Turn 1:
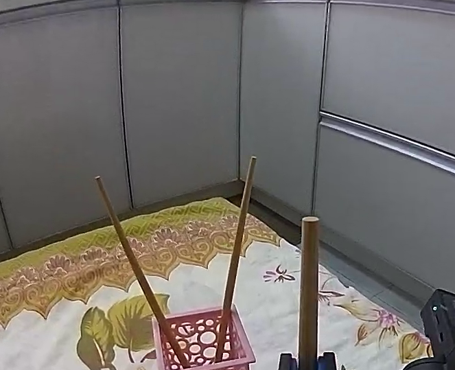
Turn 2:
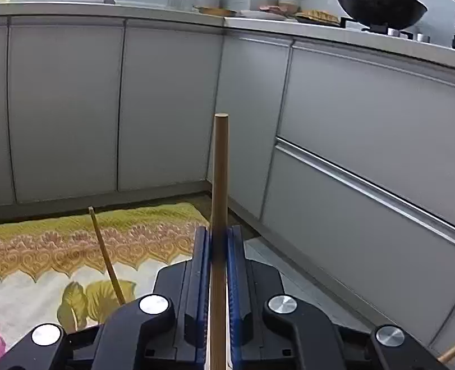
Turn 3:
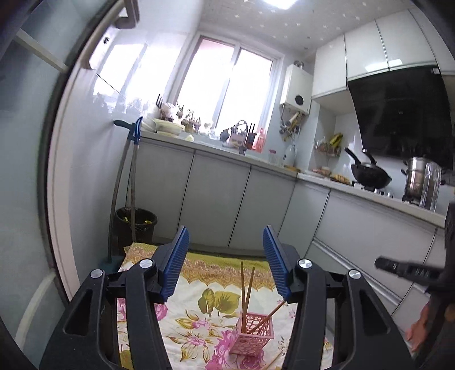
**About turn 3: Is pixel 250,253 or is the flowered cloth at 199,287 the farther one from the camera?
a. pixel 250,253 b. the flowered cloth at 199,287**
a.

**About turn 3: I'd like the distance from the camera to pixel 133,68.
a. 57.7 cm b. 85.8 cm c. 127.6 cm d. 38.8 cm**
a.

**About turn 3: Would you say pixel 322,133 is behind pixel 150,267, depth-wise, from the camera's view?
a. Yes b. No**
a.

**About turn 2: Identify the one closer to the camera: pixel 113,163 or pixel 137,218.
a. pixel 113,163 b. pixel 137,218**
b.

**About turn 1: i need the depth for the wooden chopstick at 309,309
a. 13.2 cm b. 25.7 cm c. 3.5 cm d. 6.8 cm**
a.

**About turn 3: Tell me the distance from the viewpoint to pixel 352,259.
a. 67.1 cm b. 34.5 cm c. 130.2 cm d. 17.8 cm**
a.

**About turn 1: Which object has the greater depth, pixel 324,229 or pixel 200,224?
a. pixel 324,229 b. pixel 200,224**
a.

